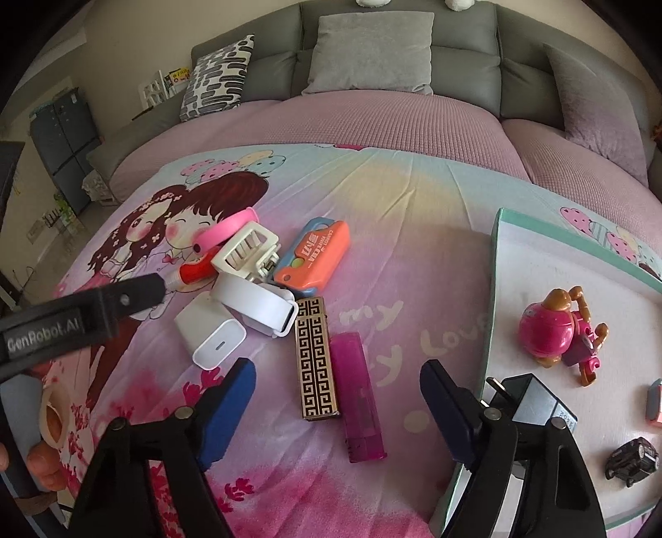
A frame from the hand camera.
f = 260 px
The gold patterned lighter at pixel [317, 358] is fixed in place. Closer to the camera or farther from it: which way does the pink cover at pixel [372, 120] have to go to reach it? closer
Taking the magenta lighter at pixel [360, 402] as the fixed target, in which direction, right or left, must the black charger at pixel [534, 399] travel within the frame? left
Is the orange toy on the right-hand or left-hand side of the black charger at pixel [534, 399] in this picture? left
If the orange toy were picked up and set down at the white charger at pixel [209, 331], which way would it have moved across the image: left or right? left
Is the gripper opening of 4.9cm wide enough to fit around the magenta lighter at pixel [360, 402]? Yep.
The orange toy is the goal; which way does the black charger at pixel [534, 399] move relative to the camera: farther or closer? farther
